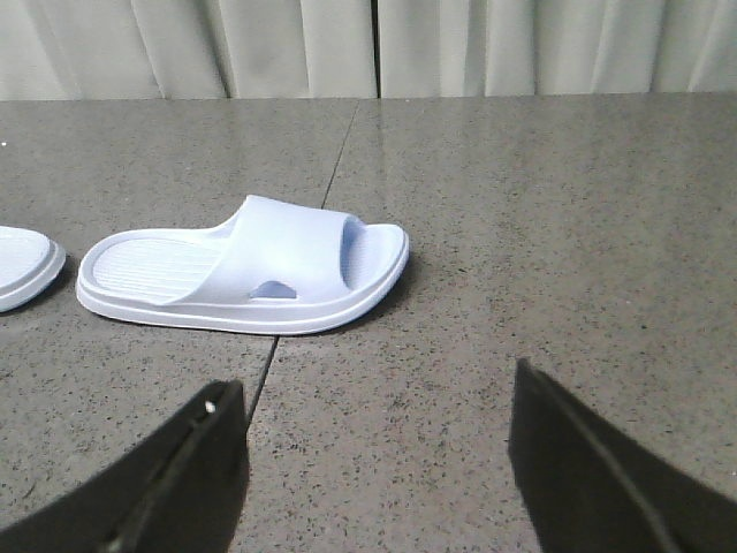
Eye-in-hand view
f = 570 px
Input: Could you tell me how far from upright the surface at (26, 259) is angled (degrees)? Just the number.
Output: 83
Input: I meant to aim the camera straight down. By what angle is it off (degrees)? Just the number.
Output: 52
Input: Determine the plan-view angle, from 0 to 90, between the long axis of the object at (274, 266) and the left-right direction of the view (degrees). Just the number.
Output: 0
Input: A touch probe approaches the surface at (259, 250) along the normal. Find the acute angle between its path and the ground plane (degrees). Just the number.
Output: 64
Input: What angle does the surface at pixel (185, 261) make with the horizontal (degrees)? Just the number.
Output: 5
